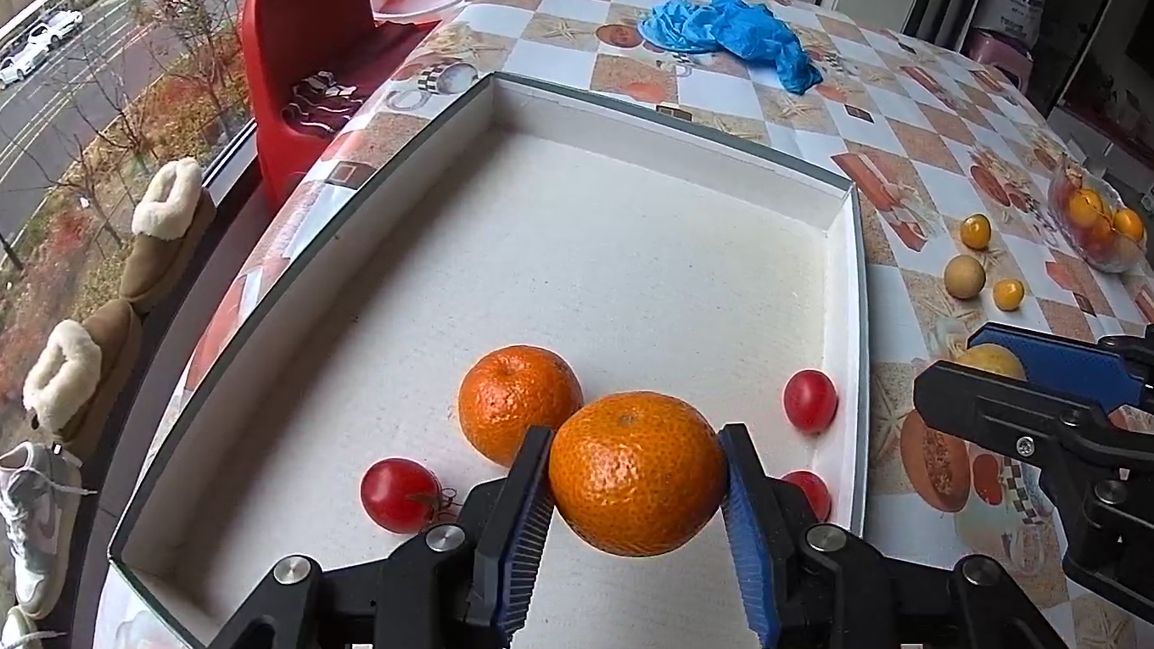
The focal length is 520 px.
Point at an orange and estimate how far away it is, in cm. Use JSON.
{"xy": [639, 465], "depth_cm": 9.5}
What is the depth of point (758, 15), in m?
0.41
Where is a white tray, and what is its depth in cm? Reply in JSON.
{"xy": [691, 262], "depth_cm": 24.2}
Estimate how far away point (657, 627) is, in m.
0.14
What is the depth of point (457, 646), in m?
0.07
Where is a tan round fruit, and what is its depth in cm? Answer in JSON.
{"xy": [988, 358], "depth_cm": 12.2}
